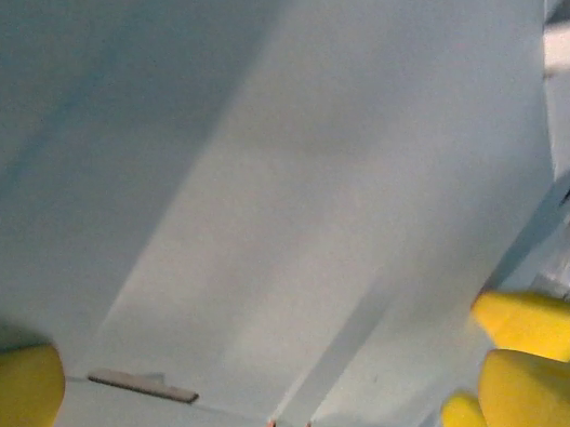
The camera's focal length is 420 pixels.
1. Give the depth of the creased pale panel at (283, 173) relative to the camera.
~116 mm
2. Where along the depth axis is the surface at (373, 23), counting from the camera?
~118 mm
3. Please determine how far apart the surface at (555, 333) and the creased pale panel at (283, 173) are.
~206 mm
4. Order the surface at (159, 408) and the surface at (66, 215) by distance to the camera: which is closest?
the surface at (66, 215)
